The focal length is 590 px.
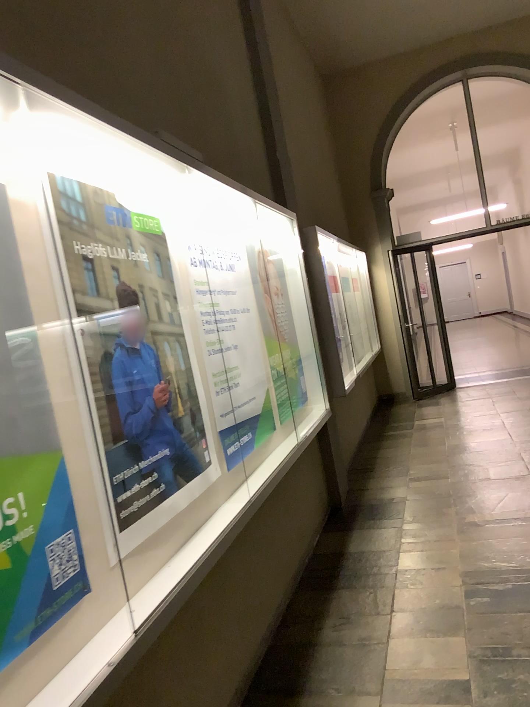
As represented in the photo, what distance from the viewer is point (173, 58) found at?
2.84m

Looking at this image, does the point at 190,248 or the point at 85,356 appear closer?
the point at 85,356

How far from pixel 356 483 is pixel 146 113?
135 inches

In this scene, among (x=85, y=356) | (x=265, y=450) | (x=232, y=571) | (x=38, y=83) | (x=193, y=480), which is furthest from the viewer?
(x=265, y=450)

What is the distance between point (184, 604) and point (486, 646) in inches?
51.0

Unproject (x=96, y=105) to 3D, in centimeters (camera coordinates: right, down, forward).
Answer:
(-58, -83, 203)

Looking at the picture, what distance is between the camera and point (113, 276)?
189 cm

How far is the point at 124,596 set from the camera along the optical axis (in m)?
1.64

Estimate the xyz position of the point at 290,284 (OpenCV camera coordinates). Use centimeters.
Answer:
(18, -42, 400)

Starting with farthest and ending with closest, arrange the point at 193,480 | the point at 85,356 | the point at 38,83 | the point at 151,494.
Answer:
the point at 193,480 > the point at 151,494 > the point at 85,356 > the point at 38,83

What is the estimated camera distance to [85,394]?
1.64m

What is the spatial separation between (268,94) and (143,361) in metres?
3.12

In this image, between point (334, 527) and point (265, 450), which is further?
point (334, 527)

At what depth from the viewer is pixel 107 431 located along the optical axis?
68.4 inches

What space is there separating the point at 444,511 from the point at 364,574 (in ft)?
3.16

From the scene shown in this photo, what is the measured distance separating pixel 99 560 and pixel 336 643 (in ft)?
5.02

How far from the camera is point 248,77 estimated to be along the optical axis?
4188mm

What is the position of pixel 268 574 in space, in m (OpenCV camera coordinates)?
(0.02, 1.15, 2.94)

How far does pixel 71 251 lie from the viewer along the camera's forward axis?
1.69 m

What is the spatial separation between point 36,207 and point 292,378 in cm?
249

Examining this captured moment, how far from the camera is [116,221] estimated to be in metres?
1.96

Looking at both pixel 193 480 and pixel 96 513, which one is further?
pixel 193 480

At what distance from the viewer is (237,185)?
317 centimetres
